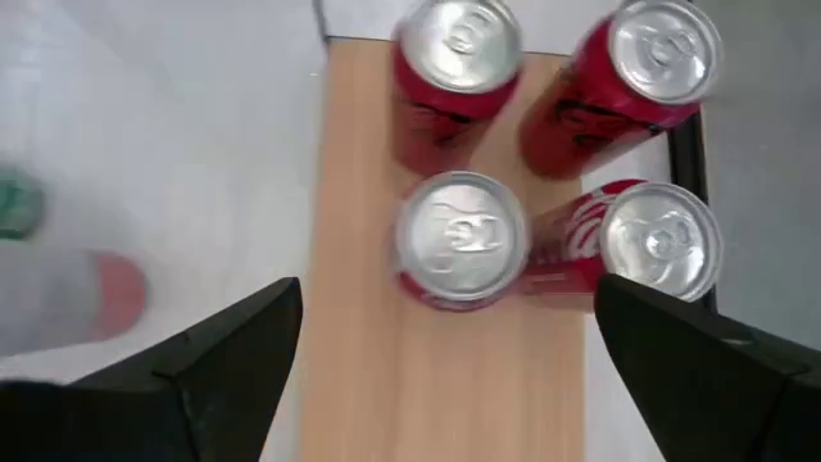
What tool-frame translation puts the tip on the board at x=449, y=371?
[A] 0.02 metres right, 0.13 metres up and 0.14 metres forward
[B] 0.02 metres right, 0.13 metres down and 0.14 metres forward
Answer: B
